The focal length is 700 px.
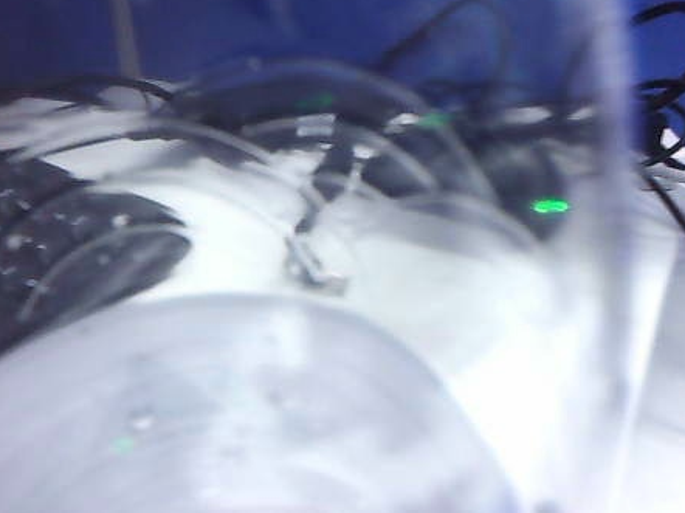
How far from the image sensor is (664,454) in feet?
0.878

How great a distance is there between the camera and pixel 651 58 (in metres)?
0.446

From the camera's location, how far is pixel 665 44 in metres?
0.438

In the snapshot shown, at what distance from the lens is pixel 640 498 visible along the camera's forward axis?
25.2 cm
